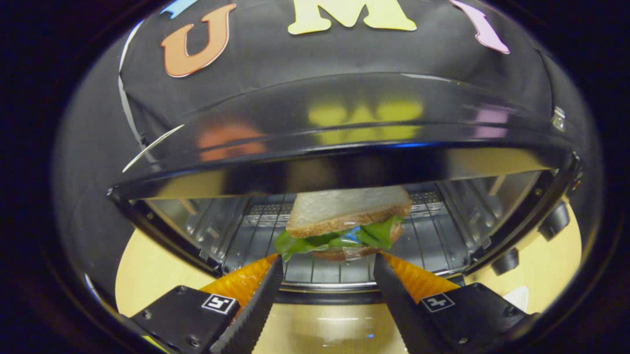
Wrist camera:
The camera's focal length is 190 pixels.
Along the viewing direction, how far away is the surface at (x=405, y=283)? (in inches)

Around 3.4in.

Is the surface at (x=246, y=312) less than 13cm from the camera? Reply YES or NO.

YES

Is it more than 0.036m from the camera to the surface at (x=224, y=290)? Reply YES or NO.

YES

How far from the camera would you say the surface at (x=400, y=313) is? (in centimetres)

The depth is 6.6cm.

